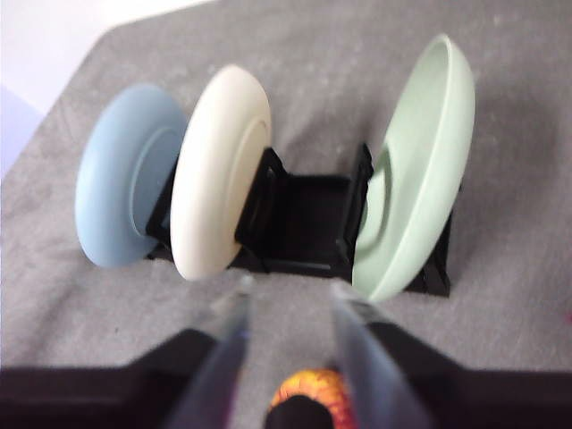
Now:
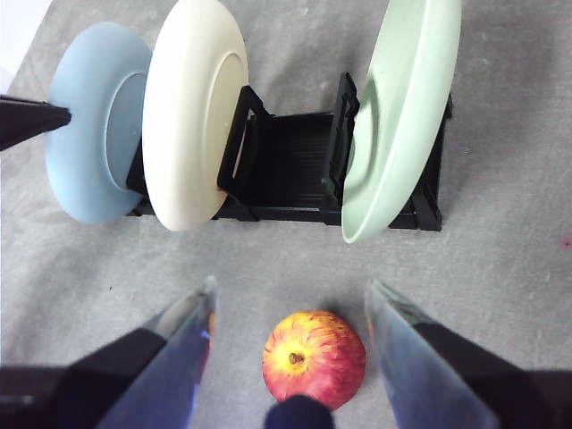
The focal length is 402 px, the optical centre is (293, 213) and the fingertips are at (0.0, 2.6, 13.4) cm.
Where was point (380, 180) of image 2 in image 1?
[396, 248]
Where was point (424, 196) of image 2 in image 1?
[434, 262]
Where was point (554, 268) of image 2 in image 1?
[559, 343]
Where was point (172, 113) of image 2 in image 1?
[203, 173]
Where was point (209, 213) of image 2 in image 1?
[223, 262]
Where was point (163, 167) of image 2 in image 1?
[188, 219]
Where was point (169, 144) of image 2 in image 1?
[196, 200]
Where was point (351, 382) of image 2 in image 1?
out of view
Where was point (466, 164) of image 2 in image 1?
[475, 234]
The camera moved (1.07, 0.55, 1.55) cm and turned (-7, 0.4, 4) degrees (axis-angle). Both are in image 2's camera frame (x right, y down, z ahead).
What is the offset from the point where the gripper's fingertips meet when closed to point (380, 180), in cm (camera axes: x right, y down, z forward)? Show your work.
Match in image 1: (396, 248)
Lens distortion: small
Corrected for the turn = (396, 248) rotated by (7, -0.4, -4) degrees = (393, 192)
Disparity in x = 393 − 380 = 13 px
Pixels from centre = 393 − 293 = 100 px
Depth = (focal length × move right − pixels from centre × move ahead) ÷ disparity = (402 × 1.07 − 100 × 1.55) ÷ 13 = (430.14 − 155) ÷ 13 = 275.14 ÷ 13 = 21.2 cm
Right of the camera = (x − centre x) × depth ÷ focal length = (380 − 293) × 21.2 ÷ 402 = 4.6 cm
Down from the camera = (y − centre y) × depth ÷ focal length = (180 − 213) × 21.2 ÷ 402 = -1.7 cm
Offset = (right, down, depth) − fingertips = (4.6, -1.7, 21.2) − (0.0, 2.6, 13.4) = (4.6, -4.3, 7.8) cm
Would the fingertips close on that exact spot? no
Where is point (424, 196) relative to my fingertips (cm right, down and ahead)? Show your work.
Match in image 1: (434, 262)
Lens distortion: small
Corrected for the turn = (434, 262) rotated by (7, -0.4, -4) degrees = (431, 203)
Disparity in x = 431 − 424 = 7 px, too small to triangulate
Estimated depth ≈ 27.3 cm
Right of the camera = (x − centre x) × depth ÷ focal length = (424 − 293) × 27.3 ÷ 402 = 8.9 cm
Down from the camera = (y − centre y) × depth ÷ focal length = (196 − 213) × 27.3 ÷ 402 = -1.2 cm
Offset = (right, down, depth) − fingertips = (8.9, -1.2, 27.3) − (0.0, 2.6, 13.4) = (8.9, -3.8, 13.9) cm
Would the fingertips close on that exact spot? no
